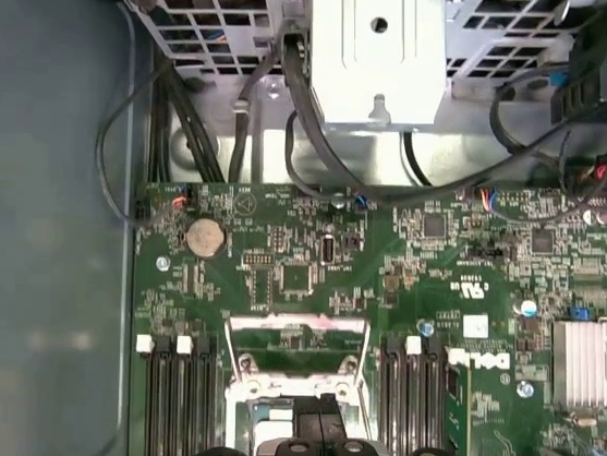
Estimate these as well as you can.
what is distance of point (23,443) to the camera
No need to be exact. 14 cm
Now find how far point (268,229) is from point (341,31). No need to be exact. 11 cm
What's the distance to point (450,106) from the camera position? No need to be exact. 25 cm
Distance, point (565,248) to point (23,443)? No need to be exact. 26 cm
Find which of point (341,31) and point (565,248) lies farther from the camera. point (565,248)
